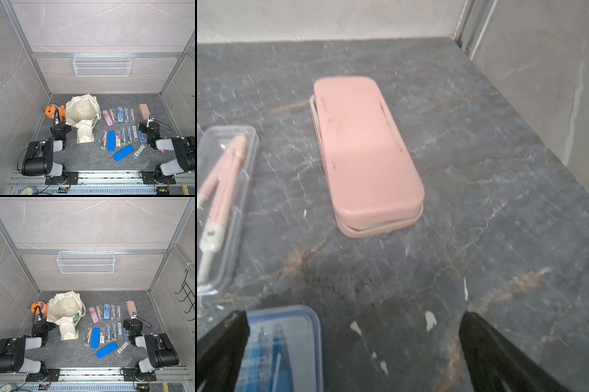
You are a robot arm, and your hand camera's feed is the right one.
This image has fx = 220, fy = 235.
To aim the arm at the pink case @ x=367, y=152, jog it 0.4 cm right and 3.7 cm up.
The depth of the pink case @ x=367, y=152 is 18.3 cm.
